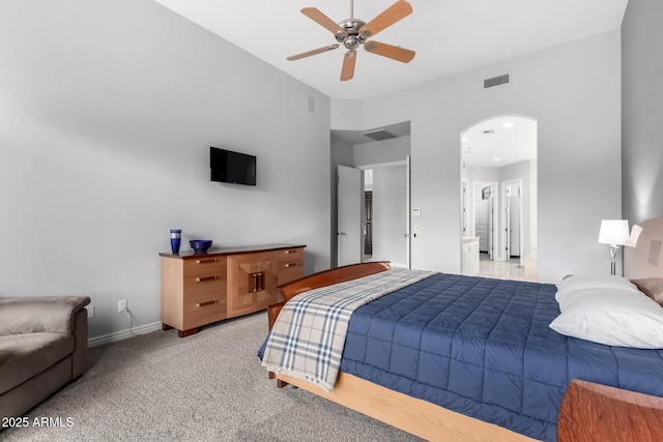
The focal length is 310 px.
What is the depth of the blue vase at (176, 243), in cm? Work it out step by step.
Edges: (175, 229), (175, 255)
Real size ≈ 25.7 cm
Size in pixels = 255 - 229 = 26 px
Depth = focal length * real size / size in pixels = 310 * 25.7 / 26 = 306.4 cm
